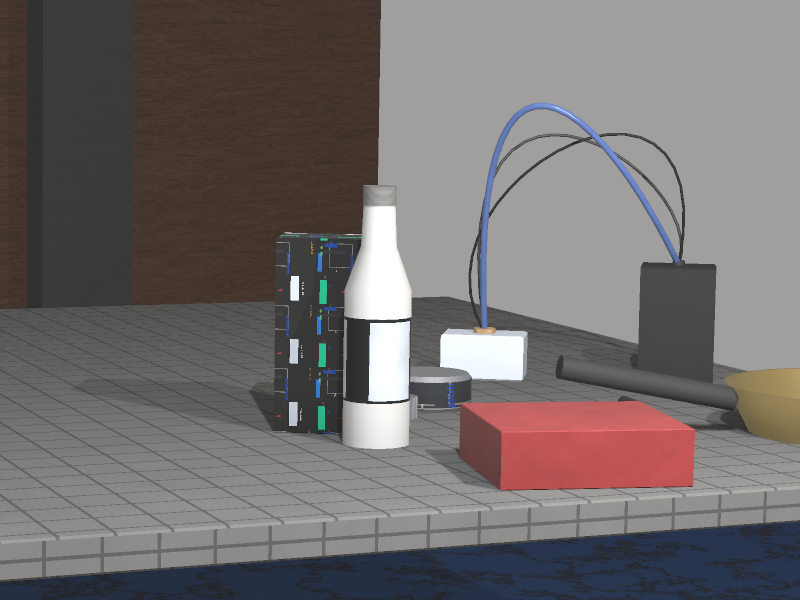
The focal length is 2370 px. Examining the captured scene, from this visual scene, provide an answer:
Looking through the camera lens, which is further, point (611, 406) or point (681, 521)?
point (611, 406)

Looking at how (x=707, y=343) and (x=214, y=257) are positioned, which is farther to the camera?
(x=214, y=257)

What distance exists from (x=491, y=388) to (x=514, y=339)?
2.94 inches

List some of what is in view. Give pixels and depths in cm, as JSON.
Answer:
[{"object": "bottle", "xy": [377, 332], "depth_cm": 208.2}, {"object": "can", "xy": [440, 388], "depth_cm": 229.9}]

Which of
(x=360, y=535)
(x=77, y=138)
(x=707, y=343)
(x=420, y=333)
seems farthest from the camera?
(x=77, y=138)

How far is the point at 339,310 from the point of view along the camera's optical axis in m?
2.154

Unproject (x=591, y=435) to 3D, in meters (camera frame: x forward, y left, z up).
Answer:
(1.916, -0.155, -0.110)

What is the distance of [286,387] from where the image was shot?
7.104 feet

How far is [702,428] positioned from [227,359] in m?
0.645

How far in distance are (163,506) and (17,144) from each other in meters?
3.750

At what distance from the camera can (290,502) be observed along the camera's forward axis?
184.2 cm

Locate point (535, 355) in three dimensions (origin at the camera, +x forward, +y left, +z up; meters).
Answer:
(2.748, -0.157, -0.064)

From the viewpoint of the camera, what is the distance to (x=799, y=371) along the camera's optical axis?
7.665 feet

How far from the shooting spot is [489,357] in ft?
8.300

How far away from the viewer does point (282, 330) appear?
2160 mm

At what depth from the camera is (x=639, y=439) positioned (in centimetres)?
192.4

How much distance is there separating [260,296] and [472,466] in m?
4.607

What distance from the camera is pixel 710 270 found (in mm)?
2491
